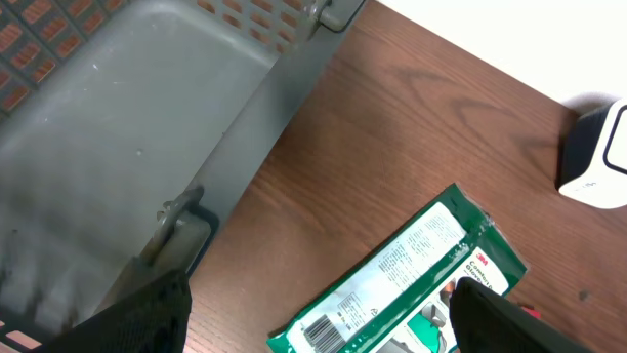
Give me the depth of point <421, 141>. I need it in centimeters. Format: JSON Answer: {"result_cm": 44.8}
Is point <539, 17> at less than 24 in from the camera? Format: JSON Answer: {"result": true}
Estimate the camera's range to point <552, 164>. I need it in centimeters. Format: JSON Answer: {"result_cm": 47.5}
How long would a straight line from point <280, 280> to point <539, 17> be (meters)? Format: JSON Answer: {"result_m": 0.460}
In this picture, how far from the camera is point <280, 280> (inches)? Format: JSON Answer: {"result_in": 14.4}
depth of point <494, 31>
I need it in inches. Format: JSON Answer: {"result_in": 18.3}
